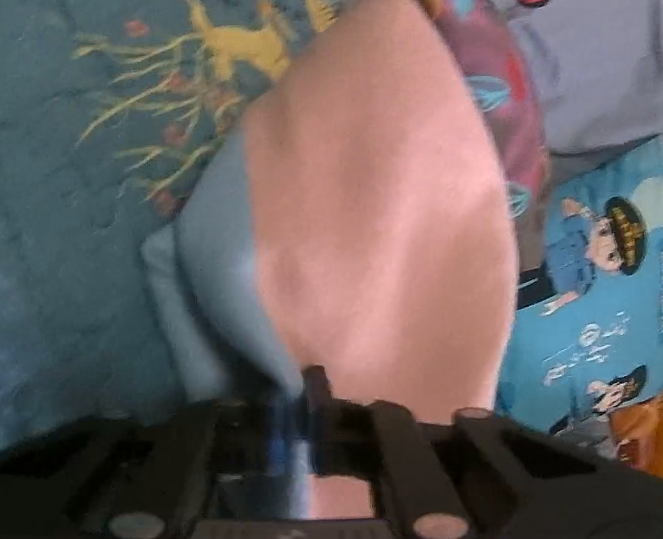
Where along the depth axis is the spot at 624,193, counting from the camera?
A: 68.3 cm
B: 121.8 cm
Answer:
A
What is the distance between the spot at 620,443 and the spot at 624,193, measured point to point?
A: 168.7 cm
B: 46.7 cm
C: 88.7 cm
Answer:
B
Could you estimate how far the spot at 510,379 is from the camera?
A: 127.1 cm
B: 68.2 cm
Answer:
B
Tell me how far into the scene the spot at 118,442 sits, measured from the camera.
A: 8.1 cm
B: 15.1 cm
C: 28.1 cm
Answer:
A
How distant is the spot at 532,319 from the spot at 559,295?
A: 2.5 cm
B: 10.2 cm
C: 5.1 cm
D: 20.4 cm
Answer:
C
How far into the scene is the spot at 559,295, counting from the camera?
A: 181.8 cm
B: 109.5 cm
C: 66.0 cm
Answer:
C
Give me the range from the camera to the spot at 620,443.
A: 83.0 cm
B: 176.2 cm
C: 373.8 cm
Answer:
A
